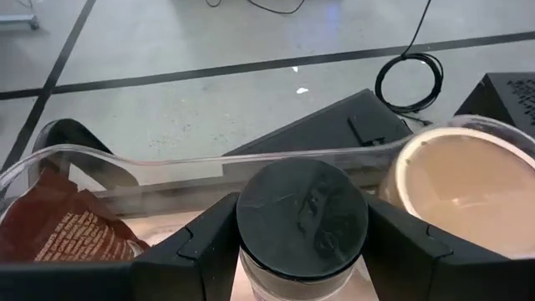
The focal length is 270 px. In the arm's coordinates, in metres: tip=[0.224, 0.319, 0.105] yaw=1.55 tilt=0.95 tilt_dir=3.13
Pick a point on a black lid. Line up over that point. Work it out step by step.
Black lid: pixel (302, 219)
Spot straight below the gripper: (294, 200)
Offset right in the picture ~ 0.001 m
Offset up in the picture ~ -0.014 m
Picture right, in the arm's axes = (cos(yaw), sin(yaw)) = (cos(1.55), sin(1.55)) = (0.021, 1.000)
Picture up, in the arm's axes = (-sin(yaw), cos(yaw)) = (-1.000, 0.021)
Move = offset right * picture right + offset up * picture up = 0.001 * (0.021, 1.000) + (-0.014) * (-1.000, 0.021) = (0.014, 0.001) m
New position = tip + move = (0.224, 0.319) + (0.014, 0.001) = (0.238, 0.320) m
Length of the move = sqrt(0.014**2 + 0.001**2) = 0.014 m
Lined up to begin with (within 0.02 m)? 0.014 < 0.02, so yes
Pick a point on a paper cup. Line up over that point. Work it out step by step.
Paper cup: pixel (468, 181)
Spot straight below the gripper: (294, 200)
Offset right in the picture ~ 0.064 m
Offset up in the picture ~ 0.002 m
Picture right, in the arm's axes = (cos(yaw), sin(yaw)) = (cos(1.55), sin(1.55)) = (0.021, 1.000)
Picture up, in the arm's axes = (-sin(yaw), cos(yaw)) = (-1.000, 0.021)
Move = offset right * picture right + offset up * picture up = 0.064 * (0.021, 1.000) + 0.002 * (-1.000, 0.021) = (-0.001, 0.064) m
New position = tip + move = (0.224, 0.319) + (-0.001, 0.064) = (0.223, 0.383) m
Length of the move = sqrt((-0.001)**2 + 0.064**2) = 0.064 m
Lined up to begin with (within 0.02 m)? 0.064 >= 0.02, so no
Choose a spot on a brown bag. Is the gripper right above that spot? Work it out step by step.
Brown bag: pixel (58, 226)
Spot straight below the gripper: (294, 200)
Offset right in the picture ~ -0.092 m
Offset up in the picture ~ -0.011 m
Picture right, in the arm's axes = (cos(yaw), sin(yaw)) = (cos(1.55), sin(1.55)) = (0.021, 1.000)
Picture up, in the arm's axes = (-sin(yaw), cos(yaw)) = (-1.000, 0.021)
Move = offset right * picture right + offset up * picture up = -0.092 * (0.021, 1.000) + (-0.011) * (-1.000, 0.021) = (0.009, -0.092) m
New position = tip + move = (0.224, 0.319) + (0.009, -0.092) = (0.233, 0.227) m
Length of the move = sqrt(0.009**2 + (-0.092)**2) = 0.092 m
Lined up (within 0.02 m)? 0.092 >= 0.02, so no
